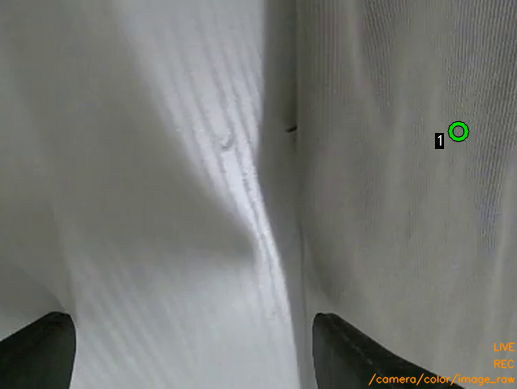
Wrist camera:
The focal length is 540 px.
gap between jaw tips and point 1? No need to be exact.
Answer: 10 centimeters away.
